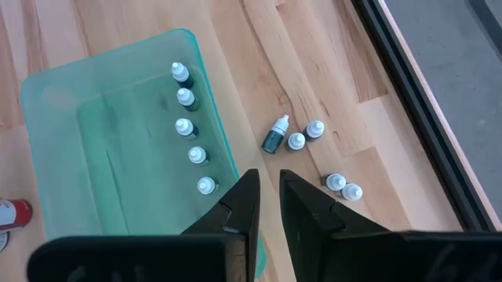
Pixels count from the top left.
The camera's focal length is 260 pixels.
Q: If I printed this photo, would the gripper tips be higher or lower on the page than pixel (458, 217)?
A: higher
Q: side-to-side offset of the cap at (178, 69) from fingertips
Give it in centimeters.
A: 9.0 to the left
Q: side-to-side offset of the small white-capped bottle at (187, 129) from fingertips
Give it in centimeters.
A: 7.8 to the left
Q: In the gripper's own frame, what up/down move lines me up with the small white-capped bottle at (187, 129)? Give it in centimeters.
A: 3.1 down
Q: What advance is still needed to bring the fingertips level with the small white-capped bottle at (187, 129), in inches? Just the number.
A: 6.5
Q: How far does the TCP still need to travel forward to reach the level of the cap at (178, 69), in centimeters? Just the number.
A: 19.6
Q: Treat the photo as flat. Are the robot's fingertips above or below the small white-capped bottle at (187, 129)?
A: below
